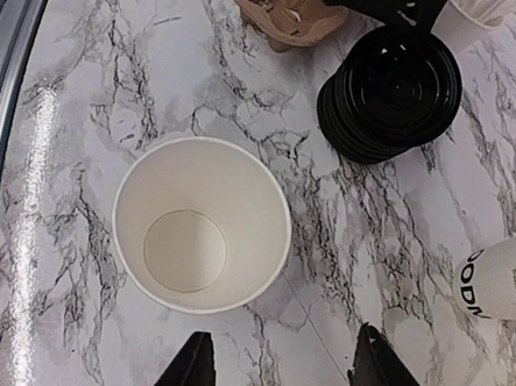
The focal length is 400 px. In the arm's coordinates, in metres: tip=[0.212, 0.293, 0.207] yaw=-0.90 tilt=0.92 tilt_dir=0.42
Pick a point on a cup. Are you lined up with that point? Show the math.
Cup: pixel (200, 220)
Going straight down, the gripper lands at: (195, 328)
Error right in the picture ~ 0.002 m
Error up in the picture ~ 0.081 m
Picture right, in the arm's axes = (cos(yaw), sin(yaw)) = (cos(-0.90), sin(-0.90)) = (0.622, -0.783)
Picture up, in the arm's axes = (-sin(yaw), cos(yaw)) = (0.783, 0.622)
Move = error right * picture right + error up * picture up = 0.002 * (0.622, -0.783) + 0.081 * (0.783, 0.622) = (0.065, 0.049) m
Goal = tip + move = (0.212, 0.293) + (0.065, 0.049) = (0.277, 0.342) m
Length of the move = sqrt(0.065**2 + 0.049**2) = 0.081 m
Lined up (within 0.02 m)? 0.081 >= 0.02, so no
